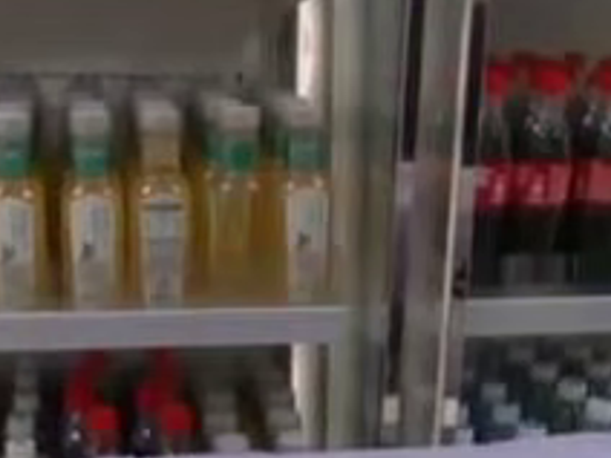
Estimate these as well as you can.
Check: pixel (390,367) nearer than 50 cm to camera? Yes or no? no
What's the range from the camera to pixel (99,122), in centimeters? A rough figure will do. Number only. 93
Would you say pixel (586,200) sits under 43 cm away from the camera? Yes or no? no
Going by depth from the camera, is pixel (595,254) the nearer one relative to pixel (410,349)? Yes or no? no
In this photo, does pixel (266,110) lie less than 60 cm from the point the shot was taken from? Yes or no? no
